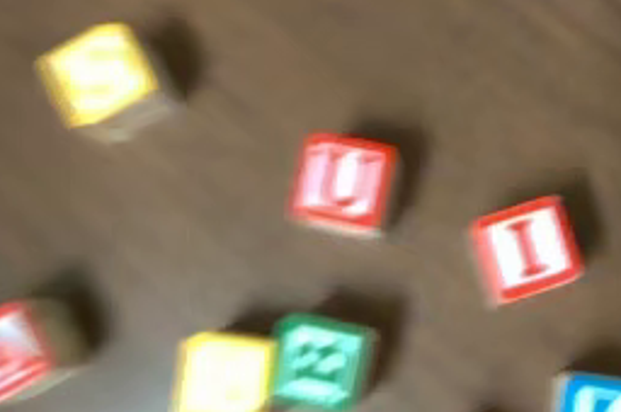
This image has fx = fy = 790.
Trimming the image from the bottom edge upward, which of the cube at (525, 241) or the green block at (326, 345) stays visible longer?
the cube
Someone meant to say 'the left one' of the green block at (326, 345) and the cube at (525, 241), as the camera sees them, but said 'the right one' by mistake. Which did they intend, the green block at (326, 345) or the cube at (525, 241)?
the green block
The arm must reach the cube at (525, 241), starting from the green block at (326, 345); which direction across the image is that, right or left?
right
